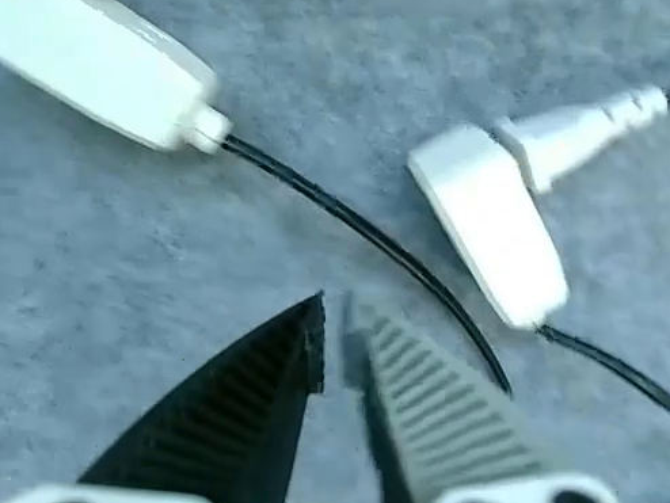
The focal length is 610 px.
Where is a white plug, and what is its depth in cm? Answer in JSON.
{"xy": [468, 176], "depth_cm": 14.5}
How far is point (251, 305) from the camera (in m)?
0.18
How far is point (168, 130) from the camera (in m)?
0.13
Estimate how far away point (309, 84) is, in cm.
15.6
